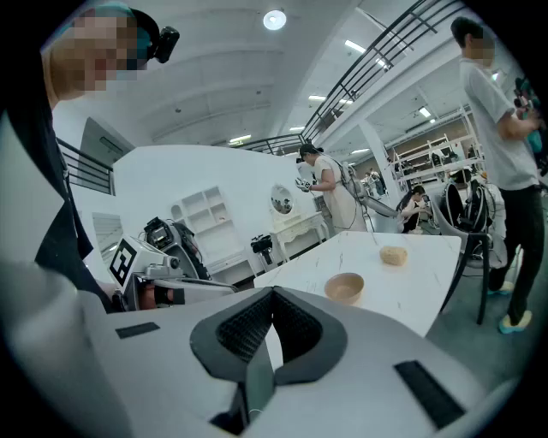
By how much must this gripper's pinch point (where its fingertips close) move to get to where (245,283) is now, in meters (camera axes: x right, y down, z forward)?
(-0.541, 1.136, 2.154)

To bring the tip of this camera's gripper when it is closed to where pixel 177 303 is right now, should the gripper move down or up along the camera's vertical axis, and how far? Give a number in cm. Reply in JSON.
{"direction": "down", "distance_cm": 4.4}

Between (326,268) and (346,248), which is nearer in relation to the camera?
(326,268)

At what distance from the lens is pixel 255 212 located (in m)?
2.404

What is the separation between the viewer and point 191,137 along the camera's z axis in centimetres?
439.6

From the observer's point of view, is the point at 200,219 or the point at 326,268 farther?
the point at 200,219

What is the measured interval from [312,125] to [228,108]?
10.521ft

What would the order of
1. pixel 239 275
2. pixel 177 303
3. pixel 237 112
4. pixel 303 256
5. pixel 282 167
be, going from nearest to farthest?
pixel 177 303 → pixel 303 256 → pixel 239 275 → pixel 282 167 → pixel 237 112

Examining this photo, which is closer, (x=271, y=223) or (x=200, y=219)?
(x=200, y=219)

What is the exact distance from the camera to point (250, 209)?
2.371 m

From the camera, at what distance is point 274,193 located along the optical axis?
2583 millimetres

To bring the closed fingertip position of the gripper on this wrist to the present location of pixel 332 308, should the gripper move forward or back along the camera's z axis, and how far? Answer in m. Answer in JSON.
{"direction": "back", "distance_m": 0.035}

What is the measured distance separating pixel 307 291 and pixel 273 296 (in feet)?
1.347

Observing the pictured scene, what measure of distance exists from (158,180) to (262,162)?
2.032m

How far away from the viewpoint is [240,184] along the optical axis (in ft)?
7.707

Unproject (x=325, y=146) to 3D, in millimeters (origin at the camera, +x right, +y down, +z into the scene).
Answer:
(1744, -2512, 3881)

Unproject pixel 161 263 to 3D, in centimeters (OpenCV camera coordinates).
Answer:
(-17.2, 6.6, 15.4)

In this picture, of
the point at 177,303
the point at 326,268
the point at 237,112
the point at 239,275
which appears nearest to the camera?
the point at 177,303

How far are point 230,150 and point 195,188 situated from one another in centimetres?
103.5

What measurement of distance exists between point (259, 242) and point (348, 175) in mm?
1602

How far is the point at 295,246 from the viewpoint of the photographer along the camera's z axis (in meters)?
2.554

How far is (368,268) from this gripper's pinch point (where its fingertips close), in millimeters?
471

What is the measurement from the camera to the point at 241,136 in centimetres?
580.6

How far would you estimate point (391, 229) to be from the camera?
6.270 feet

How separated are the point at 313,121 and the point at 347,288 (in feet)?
20.631

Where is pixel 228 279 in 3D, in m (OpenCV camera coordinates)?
(-0.844, 1.076, 2.167)

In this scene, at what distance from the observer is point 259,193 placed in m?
2.483
